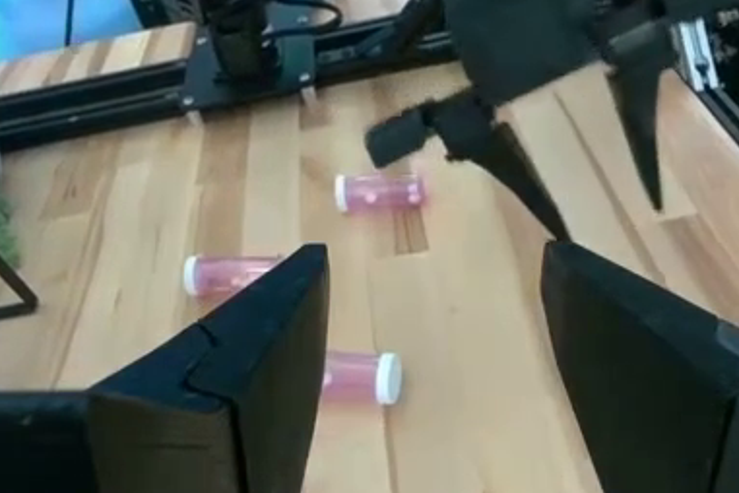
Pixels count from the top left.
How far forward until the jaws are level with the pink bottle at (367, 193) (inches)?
12.7 inches

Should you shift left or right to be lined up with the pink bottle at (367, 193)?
left

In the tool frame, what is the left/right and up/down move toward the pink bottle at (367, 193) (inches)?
0.7 inches left / 4.8 inches down

